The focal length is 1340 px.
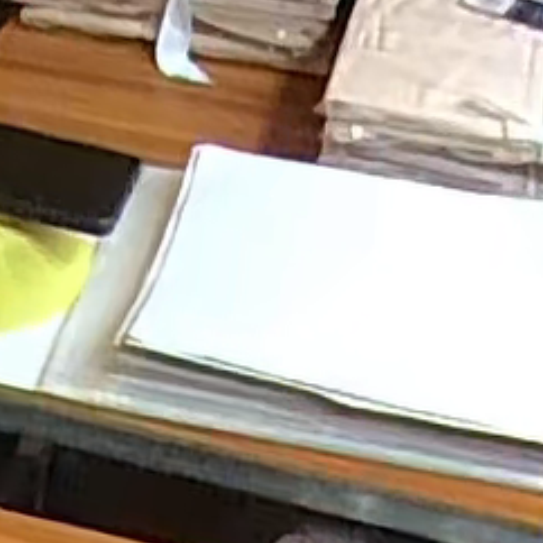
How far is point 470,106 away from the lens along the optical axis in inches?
34.17

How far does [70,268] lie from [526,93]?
325 millimetres

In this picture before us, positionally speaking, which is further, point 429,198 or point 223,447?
point 429,198

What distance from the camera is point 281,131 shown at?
0.974m

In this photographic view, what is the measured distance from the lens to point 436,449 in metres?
0.721

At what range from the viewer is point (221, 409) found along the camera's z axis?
728 millimetres

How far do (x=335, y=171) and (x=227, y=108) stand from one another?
0.144m

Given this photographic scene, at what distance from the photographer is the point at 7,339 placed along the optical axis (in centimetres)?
76.5

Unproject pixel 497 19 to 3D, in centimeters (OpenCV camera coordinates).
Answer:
(15.9, -17.8, 95.2)

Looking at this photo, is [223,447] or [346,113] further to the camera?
[346,113]

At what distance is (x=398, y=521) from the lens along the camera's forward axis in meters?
0.732

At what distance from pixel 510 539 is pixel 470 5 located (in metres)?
0.407

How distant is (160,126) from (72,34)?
151 mm

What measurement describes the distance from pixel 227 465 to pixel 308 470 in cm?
4.4

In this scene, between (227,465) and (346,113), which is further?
(346,113)

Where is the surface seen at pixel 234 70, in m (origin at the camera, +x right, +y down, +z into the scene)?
(-0.029, -0.156, 1.038)

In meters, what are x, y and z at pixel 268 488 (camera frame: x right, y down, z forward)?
(-0.002, 0.117, 0.739)

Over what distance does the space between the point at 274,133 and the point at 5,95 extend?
20.3cm

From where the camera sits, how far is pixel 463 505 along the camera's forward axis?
722 mm

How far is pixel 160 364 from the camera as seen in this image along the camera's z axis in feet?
2.377

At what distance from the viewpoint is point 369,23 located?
3.101ft
